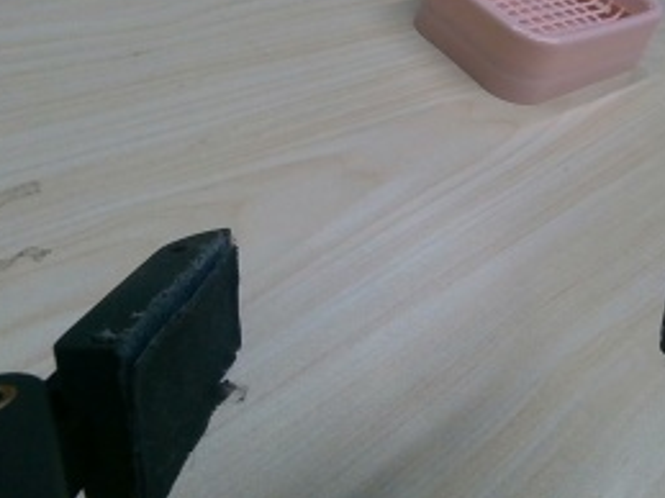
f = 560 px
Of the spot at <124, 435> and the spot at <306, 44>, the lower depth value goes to the spot at <124, 435>.
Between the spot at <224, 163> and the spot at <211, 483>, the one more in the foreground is the spot at <211, 483>.
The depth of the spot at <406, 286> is 18 cm.
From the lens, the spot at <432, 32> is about 28 cm away.
